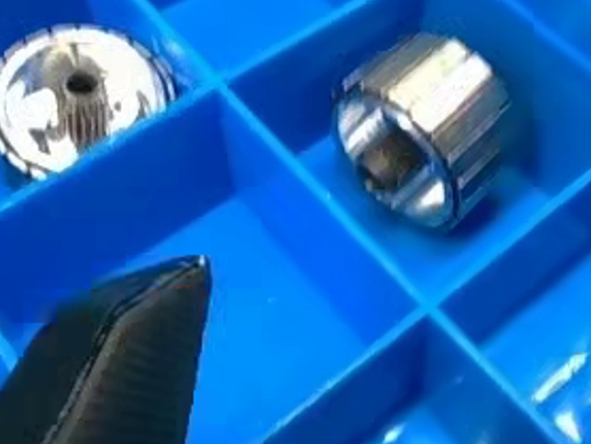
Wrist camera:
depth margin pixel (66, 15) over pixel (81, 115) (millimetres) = 27
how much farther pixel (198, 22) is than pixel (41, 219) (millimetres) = 54
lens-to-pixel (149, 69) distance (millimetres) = 174
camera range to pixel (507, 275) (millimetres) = 149
